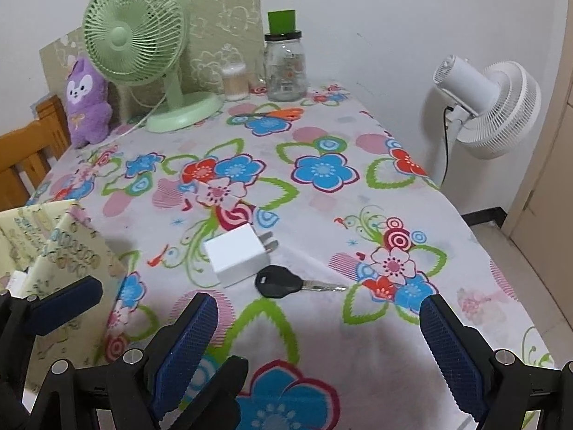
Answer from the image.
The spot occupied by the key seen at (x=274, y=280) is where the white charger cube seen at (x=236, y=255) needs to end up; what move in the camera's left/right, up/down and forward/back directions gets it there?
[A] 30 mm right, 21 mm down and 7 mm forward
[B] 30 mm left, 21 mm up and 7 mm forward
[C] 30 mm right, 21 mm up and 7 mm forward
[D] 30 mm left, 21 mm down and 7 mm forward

[A] 30 mm right, 21 mm down and 7 mm forward

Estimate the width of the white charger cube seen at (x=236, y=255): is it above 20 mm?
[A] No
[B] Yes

[B] Yes

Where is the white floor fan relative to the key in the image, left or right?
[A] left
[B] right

[B] right

